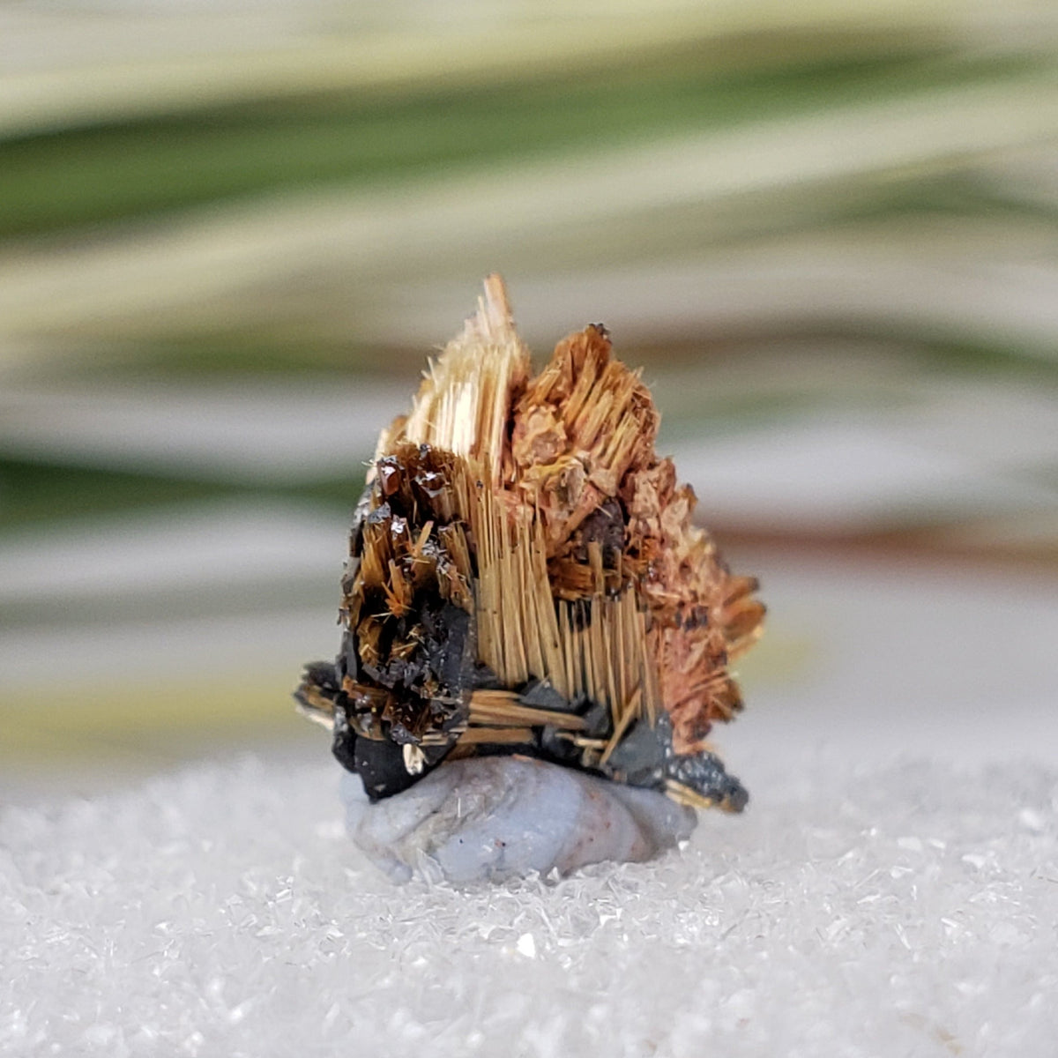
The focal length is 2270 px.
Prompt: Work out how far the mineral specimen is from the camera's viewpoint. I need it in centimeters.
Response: 7 centimeters.

